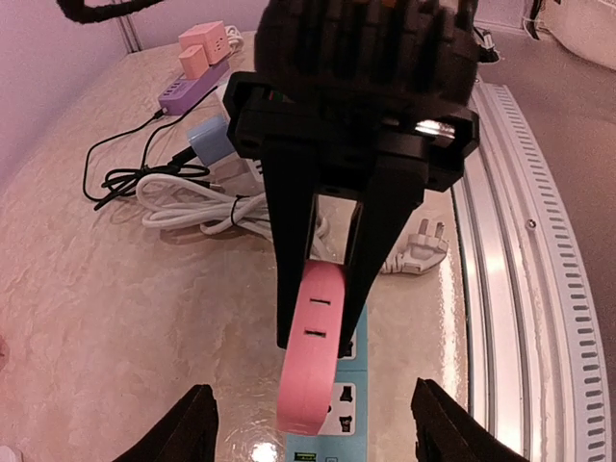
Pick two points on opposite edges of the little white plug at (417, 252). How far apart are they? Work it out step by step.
Physical size ~ 2.7 cm
Edge pixels: (408, 244), (433, 267)
Size in pixels = sqrt((433 - 408)**2 + (267 - 244)**2) = 34 px
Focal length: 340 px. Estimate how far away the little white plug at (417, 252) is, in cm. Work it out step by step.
Distance from the camera = focal length * physical size / size in pixels = 340 * 2.7 / 34 = 27.0 cm
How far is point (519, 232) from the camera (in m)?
0.279
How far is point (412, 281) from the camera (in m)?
0.267
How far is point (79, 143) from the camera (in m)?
0.476
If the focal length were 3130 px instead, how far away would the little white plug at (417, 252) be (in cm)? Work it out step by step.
Distance from the camera = focal length * physical size / size in pixels = 3130 * 2.7 / 34 = 248.6 cm
